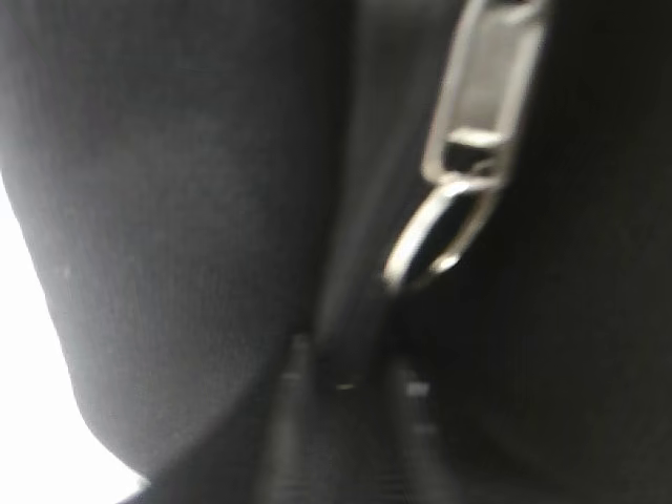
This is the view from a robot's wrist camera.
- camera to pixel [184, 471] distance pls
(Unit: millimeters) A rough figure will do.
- 68 mm
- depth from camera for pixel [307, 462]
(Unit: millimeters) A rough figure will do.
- 71 mm
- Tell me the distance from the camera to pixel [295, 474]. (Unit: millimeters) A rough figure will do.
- 67 mm
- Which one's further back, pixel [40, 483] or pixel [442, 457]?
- pixel [40, 483]
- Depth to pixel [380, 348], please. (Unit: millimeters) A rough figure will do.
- 106 mm
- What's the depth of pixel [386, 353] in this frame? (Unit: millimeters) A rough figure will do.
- 104 mm
